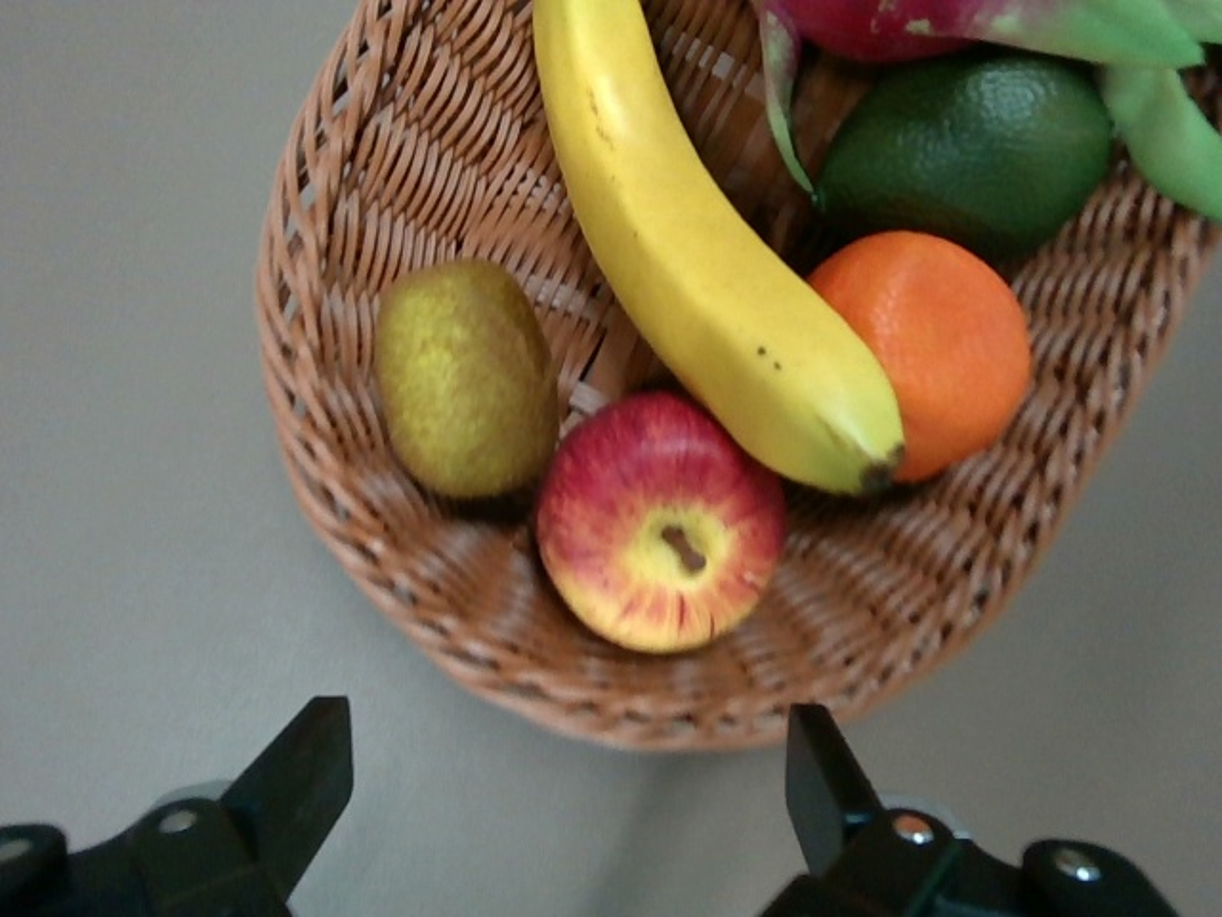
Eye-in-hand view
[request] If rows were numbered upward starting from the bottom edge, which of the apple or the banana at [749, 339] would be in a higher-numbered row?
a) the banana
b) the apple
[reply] a
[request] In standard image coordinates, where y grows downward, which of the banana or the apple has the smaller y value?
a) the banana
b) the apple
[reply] a
